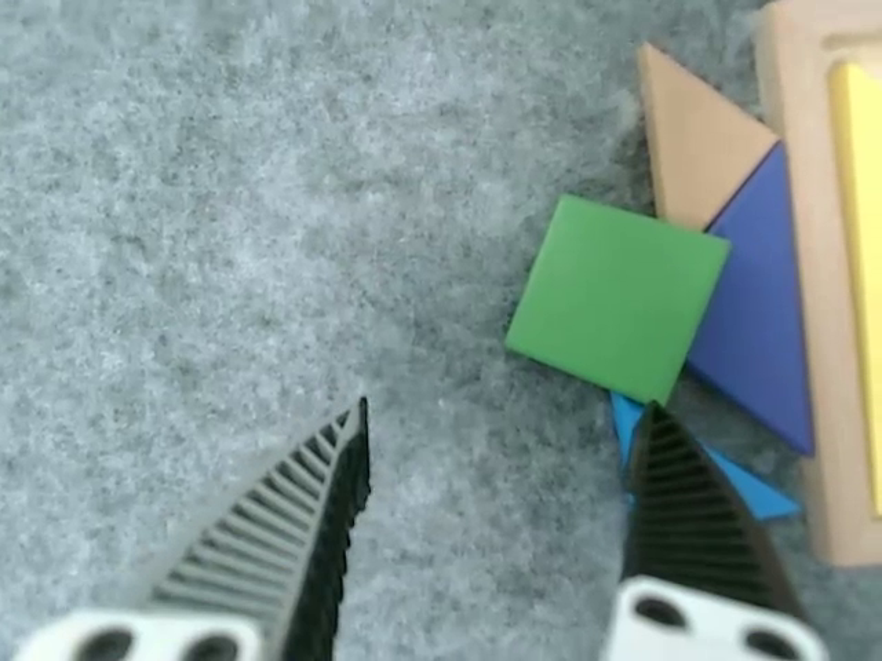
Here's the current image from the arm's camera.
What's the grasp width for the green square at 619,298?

The width of the green square at 619,298 is 3.4 cm.

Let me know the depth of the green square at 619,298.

In this image, the depth of the green square at 619,298 is roughly 12.6 cm.

